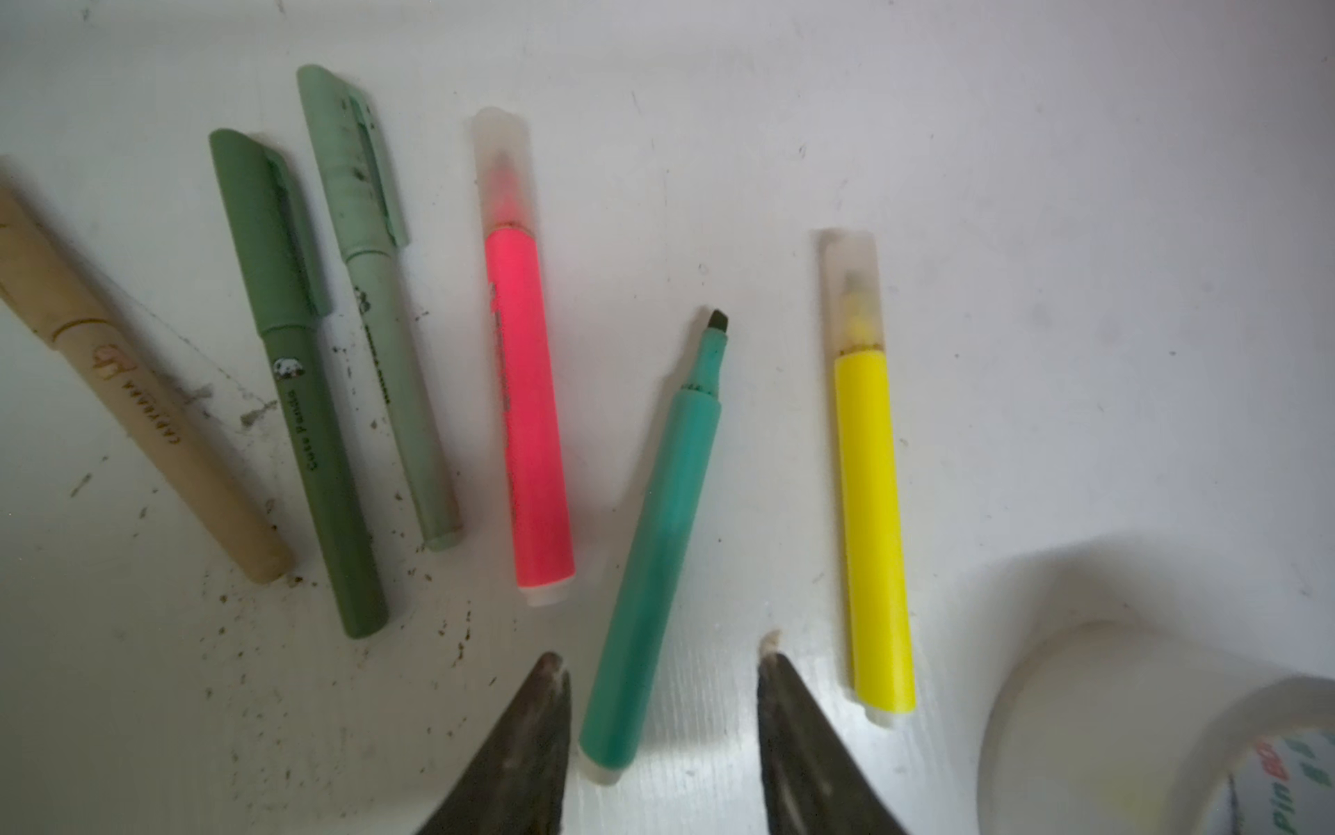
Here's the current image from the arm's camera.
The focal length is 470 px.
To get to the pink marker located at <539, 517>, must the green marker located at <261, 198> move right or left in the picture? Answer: right
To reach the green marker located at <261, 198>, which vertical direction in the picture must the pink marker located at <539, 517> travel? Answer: up
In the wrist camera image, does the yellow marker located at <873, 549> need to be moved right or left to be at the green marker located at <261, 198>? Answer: left
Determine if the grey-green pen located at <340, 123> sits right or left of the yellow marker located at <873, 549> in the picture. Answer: left
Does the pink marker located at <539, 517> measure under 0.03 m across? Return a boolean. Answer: true
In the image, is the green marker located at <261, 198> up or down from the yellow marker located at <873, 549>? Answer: up
